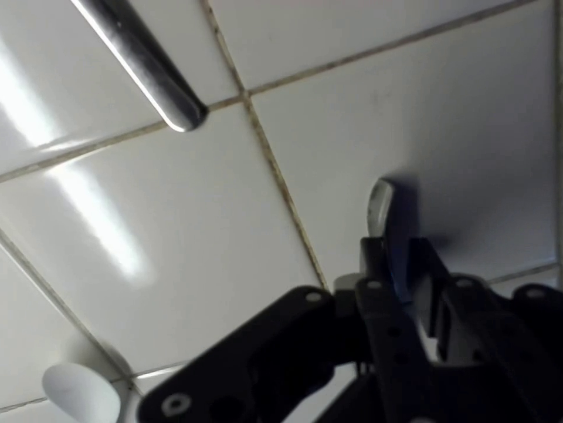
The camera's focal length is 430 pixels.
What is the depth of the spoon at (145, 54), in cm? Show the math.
True size ≈ 1.4 cm
Edge pixels: (126, 70), (159, 44)
Size in the image = √((159 − 126)² + (70 − 44)²) = 42 px
Distance from the camera = focal length × true size / size in the image = 430 × 1.4 / 42 = 14.3 cm
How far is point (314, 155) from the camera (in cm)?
15.7
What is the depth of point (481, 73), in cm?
14.3
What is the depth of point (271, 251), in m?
0.178
